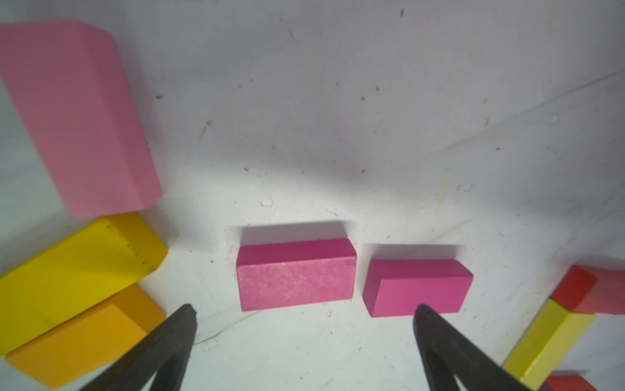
Which is closer to the camera if you compare the surface at (275, 48) and the surface at (375, 370)?
(1) the surface at (275, 48) (2) the surface at (375, 370)
=> (1) the surface at (275, 48)
Which is closer to the camera if you compare the pink block at (78, 118) and the surface at (202, 203)?
(1) the surface at (202, 203) (2) the pink block at (78, 118)
=> (2) the pink block at (78, 118)
Which is closer to the camera if you compare the surface at (475, 333) and the surface at (180, 318)?
(1) the surface at (180, 318) (2) the surface at (475, 333)
=> (1) the surface at (180, 318)
What's the as-the-crow-flies distance from the surface at (508, 216) to the pink block at (78, 118)?
(1) 37.4 centimeters (2) 21.4 centimeters
=> (2) 21.4 centimeters
I'd like the distance from the camera to the surface at (407, 184).
(1) 11.7 centimeters (2) 119.8 centimeters (3) 55.2 centimeters (4) 25.4 centimeters
=> (1) 11.7 centimeters
Range to the surface at (508, 216)?
(1) 13.5 centimeters (2) 6.3 centimeters
=> (1) 13.5 centimeters
Please give distance of the surface at (407, 184) from the surface at (180, 318).
(1) 11.9 centimeters (2) 23.1 centimeters (3) 6.2 centimeters (4) 44.6 centimeters
=> (1) 11.9 centimeters
